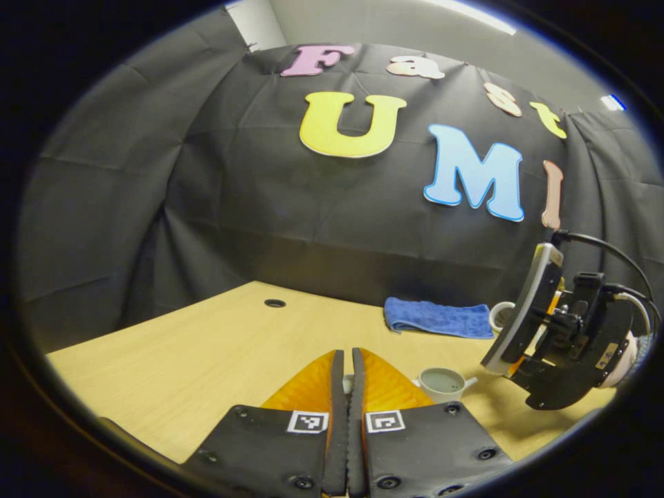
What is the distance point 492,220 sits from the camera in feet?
1.913

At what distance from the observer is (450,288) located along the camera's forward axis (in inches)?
24.69

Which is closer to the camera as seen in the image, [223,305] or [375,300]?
[223,305]

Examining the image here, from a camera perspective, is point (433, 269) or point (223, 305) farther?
point (433, 269)

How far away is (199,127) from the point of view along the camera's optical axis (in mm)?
645

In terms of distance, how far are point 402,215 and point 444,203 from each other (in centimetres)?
14.6

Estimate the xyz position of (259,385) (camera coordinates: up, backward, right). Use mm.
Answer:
(-202, -228, -98)

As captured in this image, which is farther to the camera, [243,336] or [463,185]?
[463,185]

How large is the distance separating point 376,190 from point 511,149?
610 mm

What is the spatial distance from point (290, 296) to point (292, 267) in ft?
0.352

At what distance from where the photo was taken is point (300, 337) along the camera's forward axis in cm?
40.0

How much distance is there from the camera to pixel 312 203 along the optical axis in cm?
66.1

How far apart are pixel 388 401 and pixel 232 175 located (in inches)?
30.86

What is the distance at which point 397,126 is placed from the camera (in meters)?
0.632

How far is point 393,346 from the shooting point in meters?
0.412

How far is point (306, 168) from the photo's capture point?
0.655m

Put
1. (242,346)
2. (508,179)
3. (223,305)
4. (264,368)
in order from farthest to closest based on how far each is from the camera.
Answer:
(508,179)
(223,305)
(242,346)
(264,368)

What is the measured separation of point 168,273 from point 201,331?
1.770 ft

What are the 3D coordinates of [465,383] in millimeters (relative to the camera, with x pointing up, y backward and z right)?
(-180, -179, 156)

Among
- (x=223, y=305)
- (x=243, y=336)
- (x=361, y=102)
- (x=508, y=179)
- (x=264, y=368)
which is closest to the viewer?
(x=264, y=368)

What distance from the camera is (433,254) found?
2.035 feet

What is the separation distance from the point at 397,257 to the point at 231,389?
1.867 feet

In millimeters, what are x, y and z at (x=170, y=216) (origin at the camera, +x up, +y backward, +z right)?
(143, -669, -613)
